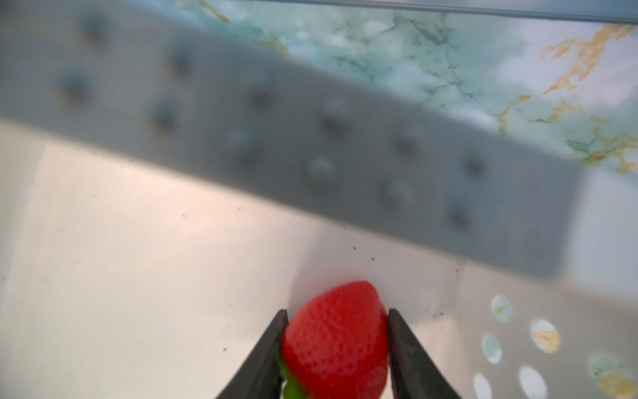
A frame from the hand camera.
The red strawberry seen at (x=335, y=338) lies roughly 2.2 cm from the fingertips.
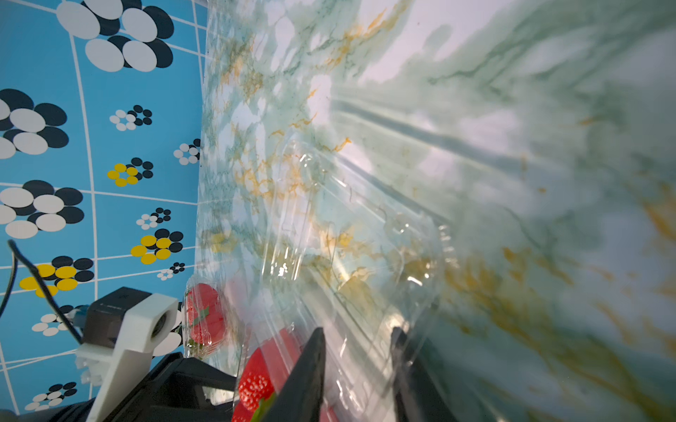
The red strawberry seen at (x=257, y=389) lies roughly 8.5 cm from the fingertips.
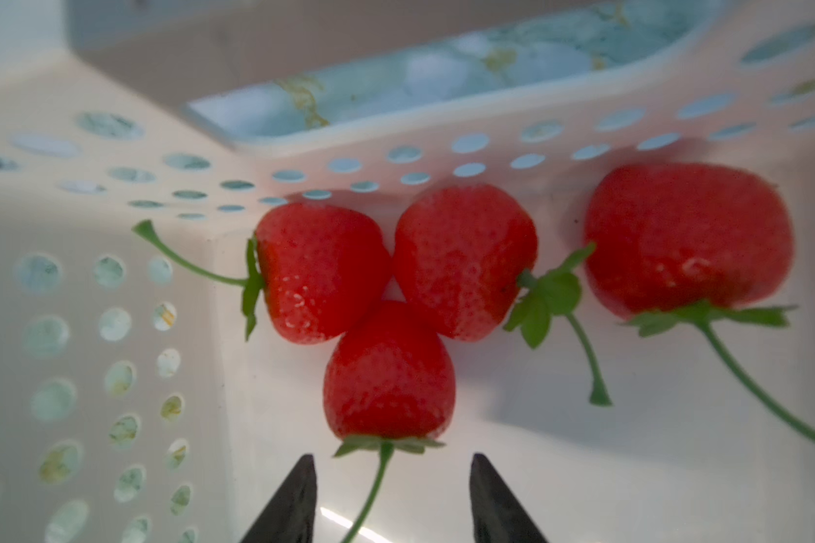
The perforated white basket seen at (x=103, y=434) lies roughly 9.1 cm from the fingertips.
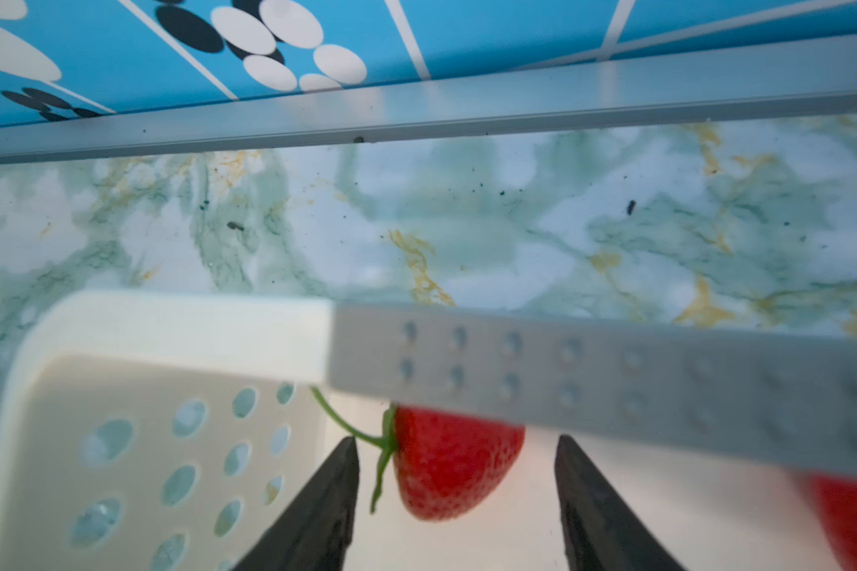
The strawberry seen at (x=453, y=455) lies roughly 0.8 cm from the fingertips.
